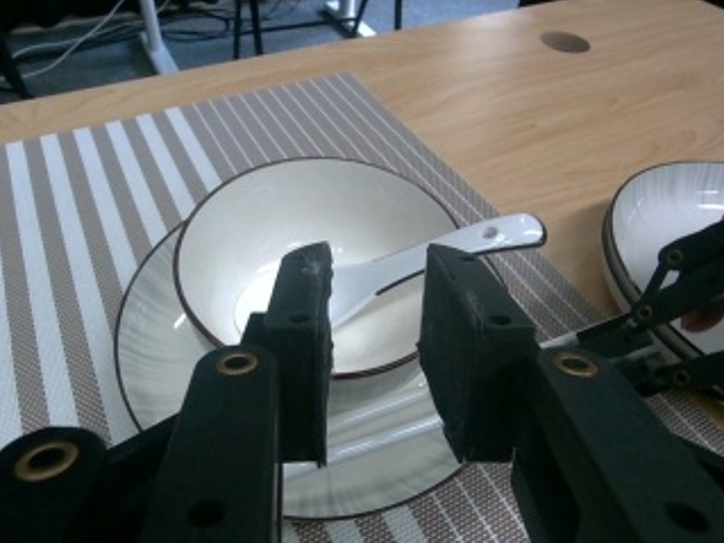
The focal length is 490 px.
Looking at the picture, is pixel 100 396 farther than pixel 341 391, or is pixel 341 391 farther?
pixel 100 396

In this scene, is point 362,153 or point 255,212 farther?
point 362,153

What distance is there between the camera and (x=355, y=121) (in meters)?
0.39

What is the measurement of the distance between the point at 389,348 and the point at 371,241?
0.168 feet

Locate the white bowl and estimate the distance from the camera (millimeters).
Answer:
[305,226], 236 millimeters

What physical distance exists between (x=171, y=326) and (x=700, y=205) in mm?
322

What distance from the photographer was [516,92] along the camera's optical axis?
43.8cm

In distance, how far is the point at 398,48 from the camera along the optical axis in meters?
0.47

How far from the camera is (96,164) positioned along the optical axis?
1.069 feet

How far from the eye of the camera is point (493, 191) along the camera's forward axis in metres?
0.34

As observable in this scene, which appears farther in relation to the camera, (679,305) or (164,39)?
(164,39)

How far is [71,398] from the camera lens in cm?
21.7

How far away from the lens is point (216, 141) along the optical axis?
354 millimetres

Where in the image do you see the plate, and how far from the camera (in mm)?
(384,441), 209 mm

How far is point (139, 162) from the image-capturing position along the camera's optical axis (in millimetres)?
331

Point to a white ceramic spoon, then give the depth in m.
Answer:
(402, 264), 0.205 m

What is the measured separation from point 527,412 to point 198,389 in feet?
0.16

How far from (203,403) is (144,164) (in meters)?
0.31

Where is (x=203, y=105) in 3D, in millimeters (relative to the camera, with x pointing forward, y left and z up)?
(383, 127, 132)

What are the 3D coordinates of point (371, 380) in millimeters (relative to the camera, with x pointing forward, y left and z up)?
(161, -3, -35)
